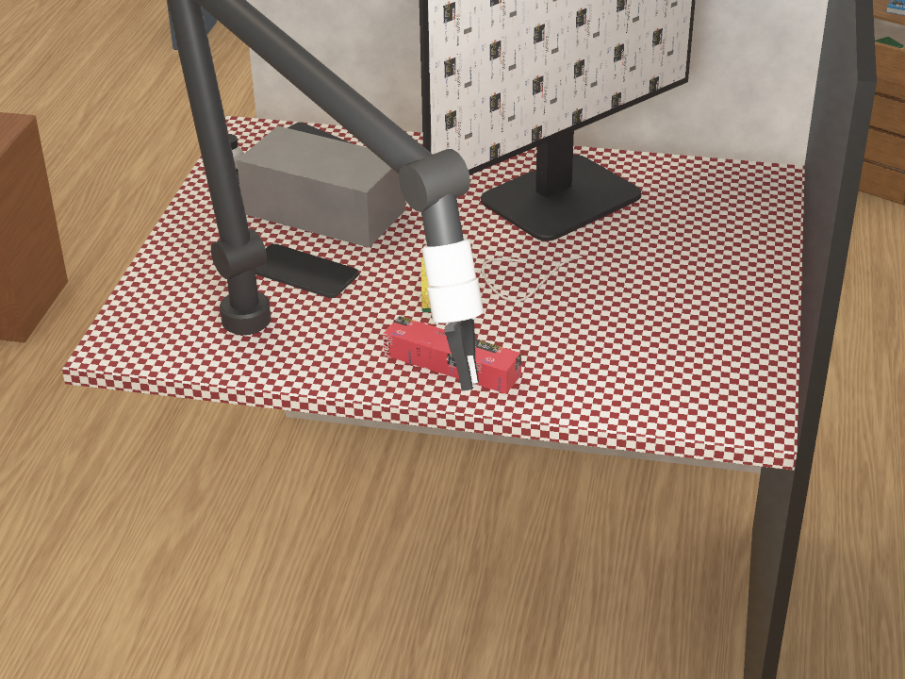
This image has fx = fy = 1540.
What distance separates point (598, 219) from the camera?
[a] 7.9 feet
[b] 13.6 feet
a
distance from camera to the box at (320, 186)?
[a] 5.1 feet
[b] 7.6 feet
b
From the camera, how far is the monitor at (545, 93)?
[a] 7.6 feet
[b] 15.8 feet
a
Where along the depth axis is point (280, 560), counting from the camera?
[a] 9.8 feet
[b] 4.7 feet
a
Find the depth of point (632, 148).
[a] 4.8 feet
[b] 9.1 feet
b
Range to point (817, 419)?
[a] 0.6 feet
[b] 6.3 feet
[c] 1.3 feet
[d] 2.9 feet
b
Relative to point (560, 194), how far back does point (883, 121) sit?
[a] 15.5 feet
[b] 8.6 feet
[c] 4.8 feet
[d] 27.9 feet
c
